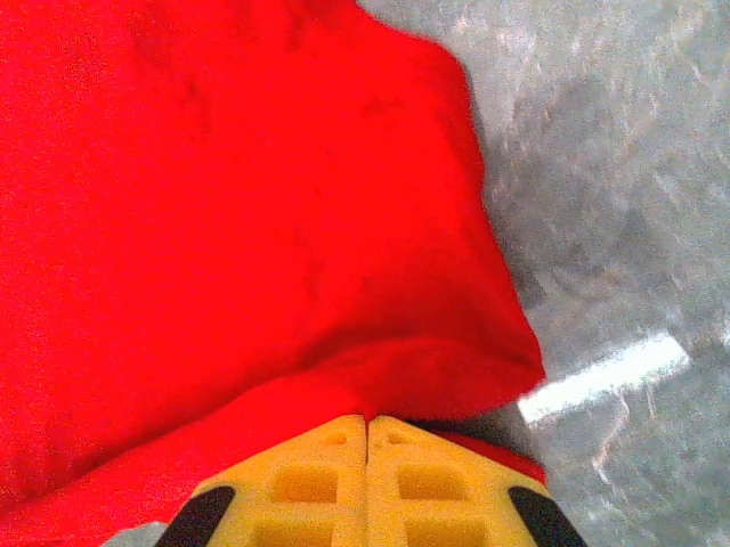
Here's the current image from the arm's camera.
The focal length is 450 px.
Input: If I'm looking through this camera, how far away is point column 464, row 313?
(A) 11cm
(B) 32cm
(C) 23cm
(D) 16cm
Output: (D)
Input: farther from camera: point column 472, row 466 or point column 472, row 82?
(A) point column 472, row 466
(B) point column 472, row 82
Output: (B)
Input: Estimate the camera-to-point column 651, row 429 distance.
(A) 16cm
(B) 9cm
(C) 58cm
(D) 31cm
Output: (A)
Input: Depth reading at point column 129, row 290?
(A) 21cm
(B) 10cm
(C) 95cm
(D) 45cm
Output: (A)
